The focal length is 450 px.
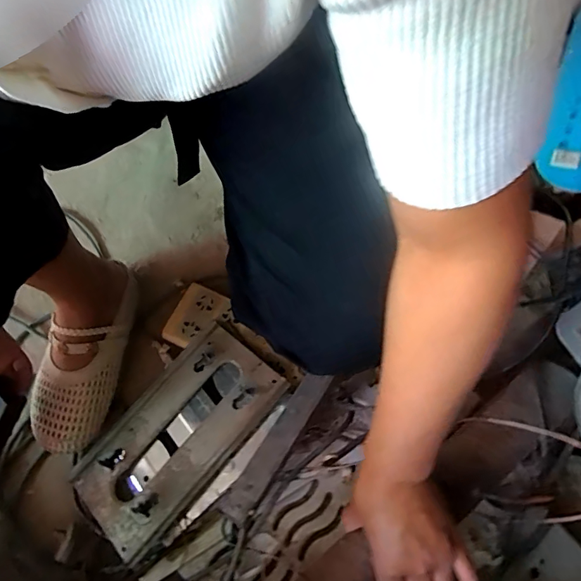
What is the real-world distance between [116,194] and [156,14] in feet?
1.844

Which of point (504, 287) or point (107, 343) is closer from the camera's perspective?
point (504, 287)

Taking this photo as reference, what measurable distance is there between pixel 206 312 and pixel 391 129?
41.9cm

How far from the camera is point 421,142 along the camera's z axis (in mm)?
207

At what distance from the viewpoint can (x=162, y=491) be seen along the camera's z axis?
48.6 centimetres

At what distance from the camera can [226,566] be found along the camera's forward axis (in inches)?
19.00

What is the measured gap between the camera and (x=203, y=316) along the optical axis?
1.927ft

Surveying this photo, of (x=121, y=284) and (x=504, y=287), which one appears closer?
(x=504, y=287)

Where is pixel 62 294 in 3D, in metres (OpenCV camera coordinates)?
(-0.266, 0.005, 0.493)

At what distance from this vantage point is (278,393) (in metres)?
0.521

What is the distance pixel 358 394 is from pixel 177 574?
29.5cm

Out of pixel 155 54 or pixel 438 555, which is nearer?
pixel 155 54

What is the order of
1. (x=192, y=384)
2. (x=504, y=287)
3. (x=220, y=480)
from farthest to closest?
(x=192, y=384) > (x=220, y=480) > (x=504, y=287)

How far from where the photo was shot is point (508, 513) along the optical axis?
1.748ft

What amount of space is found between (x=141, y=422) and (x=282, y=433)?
18.1 cm

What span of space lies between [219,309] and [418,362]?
12.64 inches

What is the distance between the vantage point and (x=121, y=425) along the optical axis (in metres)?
0.526

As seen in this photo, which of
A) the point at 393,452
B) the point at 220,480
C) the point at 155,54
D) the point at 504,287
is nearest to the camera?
the point at 155,54

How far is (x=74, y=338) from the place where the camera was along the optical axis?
0.509 meters

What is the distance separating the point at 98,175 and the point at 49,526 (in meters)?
0.509

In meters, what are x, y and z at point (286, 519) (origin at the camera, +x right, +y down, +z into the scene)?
(-0.008, 0.263, 0.520)

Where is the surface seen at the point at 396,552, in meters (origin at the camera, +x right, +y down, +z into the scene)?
(0.084, 0.215, 0.384)

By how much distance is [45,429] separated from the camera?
19.68 inches
